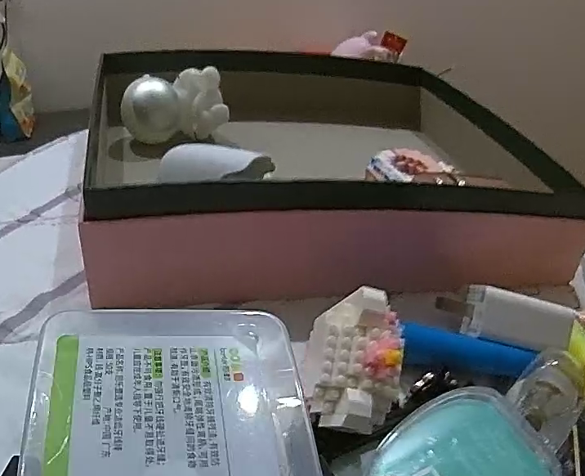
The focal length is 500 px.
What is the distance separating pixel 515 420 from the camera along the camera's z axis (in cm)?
15.0

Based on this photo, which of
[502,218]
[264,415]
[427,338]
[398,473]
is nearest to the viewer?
[264,415]

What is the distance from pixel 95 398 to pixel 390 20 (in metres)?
1.515

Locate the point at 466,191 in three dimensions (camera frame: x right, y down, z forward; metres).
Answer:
(0.081, -0.023, 0.223)

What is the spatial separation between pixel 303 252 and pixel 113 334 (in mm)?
124

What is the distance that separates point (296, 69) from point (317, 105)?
0.034 meters

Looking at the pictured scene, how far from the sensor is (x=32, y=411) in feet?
0.258

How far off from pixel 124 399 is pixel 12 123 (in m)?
1.162

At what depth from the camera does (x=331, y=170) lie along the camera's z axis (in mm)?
340

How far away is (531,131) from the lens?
1763 millimetres

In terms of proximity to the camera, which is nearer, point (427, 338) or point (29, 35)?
point (427, 338)

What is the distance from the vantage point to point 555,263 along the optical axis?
0.874 feet

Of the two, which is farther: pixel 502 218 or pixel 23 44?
pixel 23 44

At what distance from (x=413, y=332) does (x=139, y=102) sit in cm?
22.7

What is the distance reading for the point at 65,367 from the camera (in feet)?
0.288

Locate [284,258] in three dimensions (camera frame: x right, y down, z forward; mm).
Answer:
(-3, 9, 213)

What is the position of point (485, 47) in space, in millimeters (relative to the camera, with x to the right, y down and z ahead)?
(673, -647, 1524)

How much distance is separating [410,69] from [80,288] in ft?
1.142

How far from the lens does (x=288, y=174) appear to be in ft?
1.062

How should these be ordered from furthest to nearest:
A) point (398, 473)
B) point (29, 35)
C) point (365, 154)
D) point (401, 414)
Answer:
1. point (29, 35)
2. point (365, 154)
3. point (401, 414)
4. point (398, 473)

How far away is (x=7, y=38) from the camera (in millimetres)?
1064

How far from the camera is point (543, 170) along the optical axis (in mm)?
299
